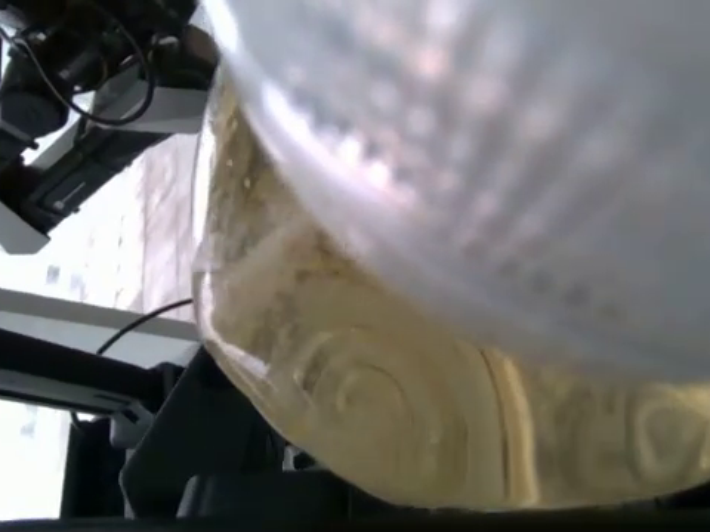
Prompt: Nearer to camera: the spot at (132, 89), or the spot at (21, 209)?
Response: the spot at (132, 89)

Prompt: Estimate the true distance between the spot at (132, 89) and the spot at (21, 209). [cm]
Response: around 23.0 cm

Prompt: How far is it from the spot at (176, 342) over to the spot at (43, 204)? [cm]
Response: around 161.8 cm

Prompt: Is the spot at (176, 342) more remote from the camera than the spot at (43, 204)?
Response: yes

